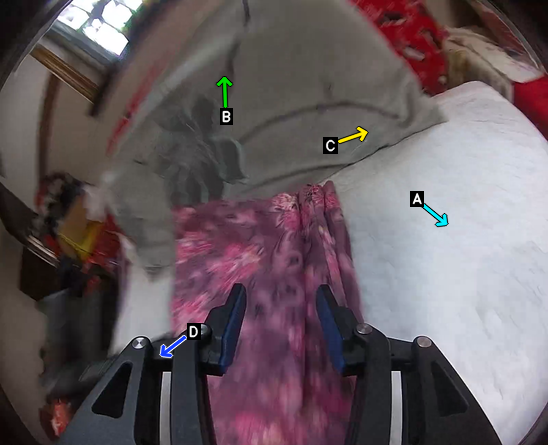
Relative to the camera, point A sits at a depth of 144 millimeters.
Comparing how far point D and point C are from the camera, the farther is point C.
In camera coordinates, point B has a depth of 167 millimeters.
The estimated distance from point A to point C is 116 millimeters.
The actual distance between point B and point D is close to 230 millimeters.
